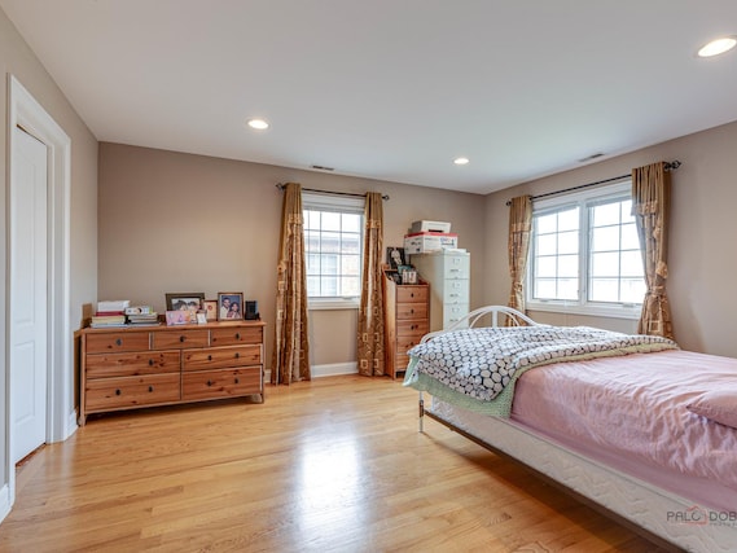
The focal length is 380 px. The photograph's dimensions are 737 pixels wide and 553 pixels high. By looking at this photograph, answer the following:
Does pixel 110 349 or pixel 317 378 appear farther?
pixel 317 378

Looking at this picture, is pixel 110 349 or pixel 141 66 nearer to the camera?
pixel 141 66

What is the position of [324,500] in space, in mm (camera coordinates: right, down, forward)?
(-231, 1184, 2021)

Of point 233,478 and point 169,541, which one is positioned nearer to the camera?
point 169,541

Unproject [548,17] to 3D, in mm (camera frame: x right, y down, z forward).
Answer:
(870, -1249, 1819)

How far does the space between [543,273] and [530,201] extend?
0.92 metres

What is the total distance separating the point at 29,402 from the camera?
2.55 m

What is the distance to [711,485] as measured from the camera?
4.20 feet

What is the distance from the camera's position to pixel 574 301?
426cm

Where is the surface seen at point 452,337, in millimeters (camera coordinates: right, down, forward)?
(621, 447, 2787)

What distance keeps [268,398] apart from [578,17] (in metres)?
3.71

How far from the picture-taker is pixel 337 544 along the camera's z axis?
5.51 feet

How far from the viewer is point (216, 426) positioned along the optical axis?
307cm

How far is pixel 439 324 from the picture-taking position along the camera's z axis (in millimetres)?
4633

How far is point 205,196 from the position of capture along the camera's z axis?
13.3ft

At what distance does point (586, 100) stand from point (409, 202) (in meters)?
2.63

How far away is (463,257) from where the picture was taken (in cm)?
465

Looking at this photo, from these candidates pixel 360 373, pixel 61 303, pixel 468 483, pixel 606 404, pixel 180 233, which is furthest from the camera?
pixel 360 373

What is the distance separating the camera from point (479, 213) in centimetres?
553

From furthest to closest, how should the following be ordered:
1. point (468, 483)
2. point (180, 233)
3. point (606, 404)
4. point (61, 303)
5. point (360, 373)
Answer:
point (360, 373) > point (180, 233) > point (61, 303) > point (468, 483) > point (606, 404)

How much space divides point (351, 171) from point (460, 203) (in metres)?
1.78

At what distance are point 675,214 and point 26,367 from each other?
5104 mm

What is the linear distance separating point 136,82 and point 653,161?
4265 mm
